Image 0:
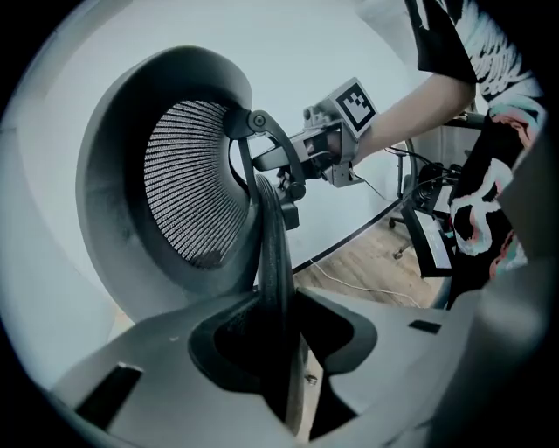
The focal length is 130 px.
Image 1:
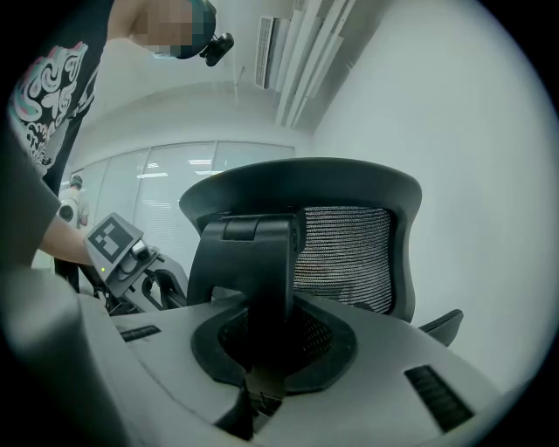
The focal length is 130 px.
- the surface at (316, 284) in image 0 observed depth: 100.8 centimetres
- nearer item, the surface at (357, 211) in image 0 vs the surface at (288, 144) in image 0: the surface at (288, 144) in image 0
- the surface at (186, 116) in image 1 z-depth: 147.8 centimetres
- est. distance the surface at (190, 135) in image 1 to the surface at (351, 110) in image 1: 202.7 centimetres
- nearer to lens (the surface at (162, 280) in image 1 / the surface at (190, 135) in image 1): the surface at (162, 280) in image 1
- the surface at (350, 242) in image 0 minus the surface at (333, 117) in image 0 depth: 102.3 centimetres
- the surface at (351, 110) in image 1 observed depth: 90.0 centimetres
